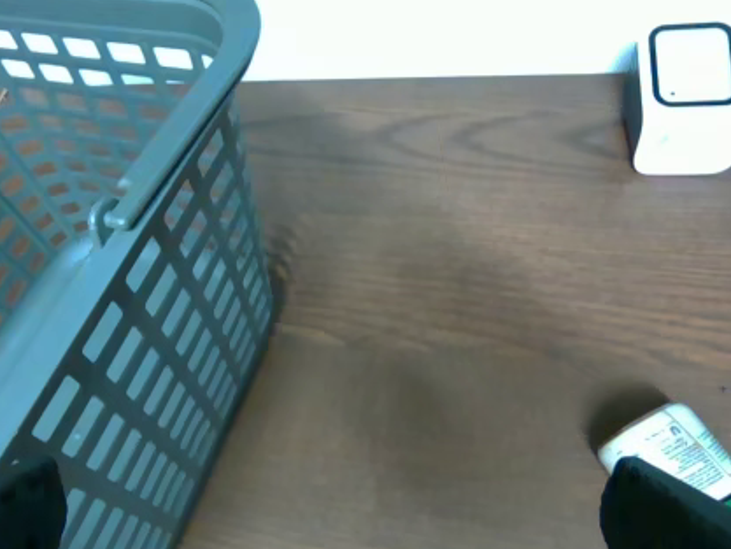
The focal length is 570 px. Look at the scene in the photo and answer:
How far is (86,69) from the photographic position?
1.195 ft

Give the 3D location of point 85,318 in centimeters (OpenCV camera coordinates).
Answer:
(-10.4, 1.6, 20.3)

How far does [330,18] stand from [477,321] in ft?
1.212

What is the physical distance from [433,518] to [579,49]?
0.498 m

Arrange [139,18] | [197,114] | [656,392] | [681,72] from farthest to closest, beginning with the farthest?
[681,72] → [656,392] → [139,18] → [197,114]

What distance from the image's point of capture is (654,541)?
0.085 metres

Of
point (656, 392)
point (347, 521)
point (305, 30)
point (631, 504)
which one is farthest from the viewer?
point (305, 30)

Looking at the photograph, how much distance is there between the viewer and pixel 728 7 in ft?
1.877

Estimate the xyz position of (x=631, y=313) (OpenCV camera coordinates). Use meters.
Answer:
(0.217, 0.032, 0.478)

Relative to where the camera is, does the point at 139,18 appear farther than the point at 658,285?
No

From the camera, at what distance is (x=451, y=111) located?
0.630m

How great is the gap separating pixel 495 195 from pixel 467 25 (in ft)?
0.636

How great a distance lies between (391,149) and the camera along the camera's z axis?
0.608 m

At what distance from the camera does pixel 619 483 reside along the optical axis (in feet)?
0.310

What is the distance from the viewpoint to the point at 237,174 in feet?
1.078

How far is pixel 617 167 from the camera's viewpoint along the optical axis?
1.850ft

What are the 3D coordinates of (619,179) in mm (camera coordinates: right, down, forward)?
(239, -89, 555)

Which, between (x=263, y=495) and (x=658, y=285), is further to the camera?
(x=658, y=285)

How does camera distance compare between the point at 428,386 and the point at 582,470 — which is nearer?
the point at 582,470

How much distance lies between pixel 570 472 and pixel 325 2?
50.8cm

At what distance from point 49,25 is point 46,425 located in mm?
257

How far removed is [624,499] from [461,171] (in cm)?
51.0

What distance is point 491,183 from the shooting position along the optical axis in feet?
1.863
